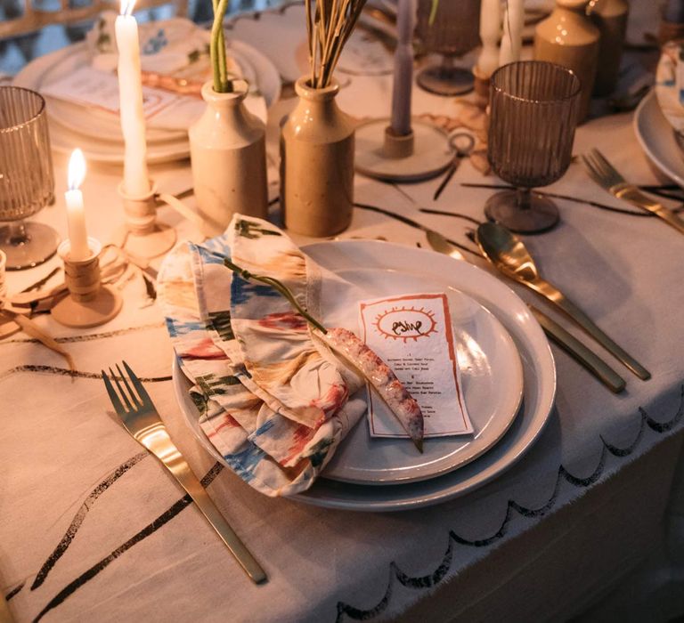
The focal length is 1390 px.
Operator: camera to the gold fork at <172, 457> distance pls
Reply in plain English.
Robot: From the viewpoint of this photo, the gold fork at <172, 457> is 911 millimetres away.
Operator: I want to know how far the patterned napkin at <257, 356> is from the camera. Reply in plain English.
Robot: The patterned napkin at <257, 356> has a depth from the camera of 930 millimetres.
